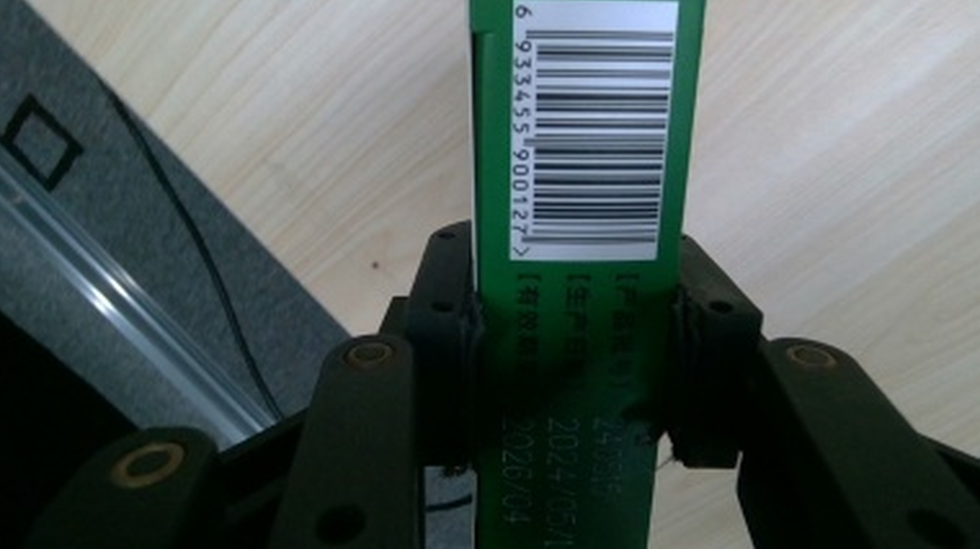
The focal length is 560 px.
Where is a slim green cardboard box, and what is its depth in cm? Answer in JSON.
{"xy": [586, 47], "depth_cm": 7.3}
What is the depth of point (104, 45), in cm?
24.4
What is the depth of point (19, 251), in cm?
98.1
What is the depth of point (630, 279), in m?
0.083
